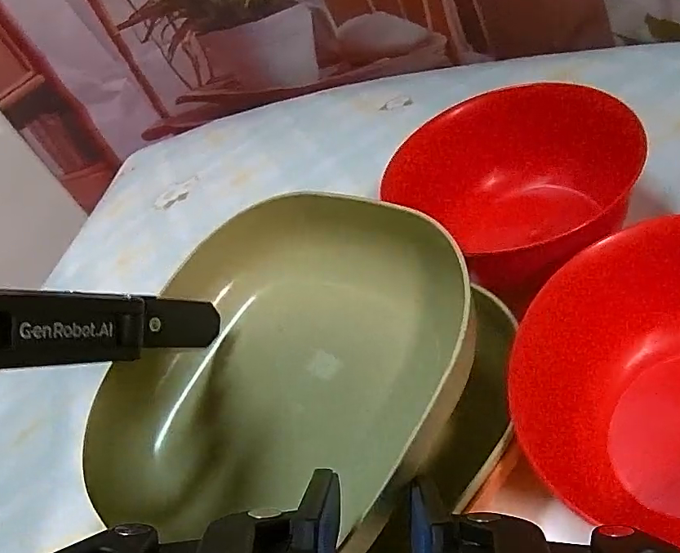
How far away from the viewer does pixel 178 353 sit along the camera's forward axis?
0.22 meters

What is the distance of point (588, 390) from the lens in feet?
0.63

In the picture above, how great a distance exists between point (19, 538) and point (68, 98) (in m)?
0.64

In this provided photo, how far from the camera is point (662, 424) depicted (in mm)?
186

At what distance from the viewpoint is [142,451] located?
208mm

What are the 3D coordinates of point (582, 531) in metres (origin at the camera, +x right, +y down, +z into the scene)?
(0.080, 0.083, 0.180)

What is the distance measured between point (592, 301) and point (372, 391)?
81 millimetres

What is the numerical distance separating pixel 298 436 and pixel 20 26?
0.75 m

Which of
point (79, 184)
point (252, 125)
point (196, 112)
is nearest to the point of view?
point (252, 125)

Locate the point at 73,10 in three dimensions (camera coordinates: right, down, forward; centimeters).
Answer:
(-32.0, -32.6, 63.7)

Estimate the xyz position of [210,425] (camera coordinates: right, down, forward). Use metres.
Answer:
(-0.047, 0.052, 0.211)

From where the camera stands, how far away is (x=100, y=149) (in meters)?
0.83

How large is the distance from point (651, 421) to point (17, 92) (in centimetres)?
89.6

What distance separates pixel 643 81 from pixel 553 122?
115mm

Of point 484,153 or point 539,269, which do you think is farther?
point 484,153

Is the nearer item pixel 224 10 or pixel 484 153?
pixel 484 153

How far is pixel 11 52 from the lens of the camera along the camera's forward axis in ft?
2.38

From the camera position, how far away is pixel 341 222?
21.5 centimetres

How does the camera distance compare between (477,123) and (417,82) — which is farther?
(417,82)

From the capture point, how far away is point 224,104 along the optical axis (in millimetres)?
680

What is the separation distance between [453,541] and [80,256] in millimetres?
494

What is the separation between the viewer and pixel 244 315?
0.756 ft

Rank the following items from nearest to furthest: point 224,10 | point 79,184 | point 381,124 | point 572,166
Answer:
point 572,166 < point 381,124 < point 224,10 < point 79,184
